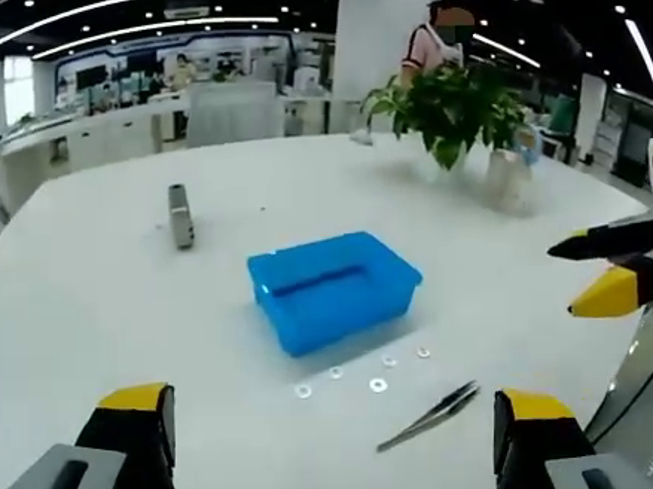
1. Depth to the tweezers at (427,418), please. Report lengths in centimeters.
24.1 cm
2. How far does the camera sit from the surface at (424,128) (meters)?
0.664 m
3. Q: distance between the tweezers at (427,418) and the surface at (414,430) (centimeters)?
1.7 cm
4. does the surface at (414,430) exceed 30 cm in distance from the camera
no
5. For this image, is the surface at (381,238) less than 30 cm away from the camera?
no
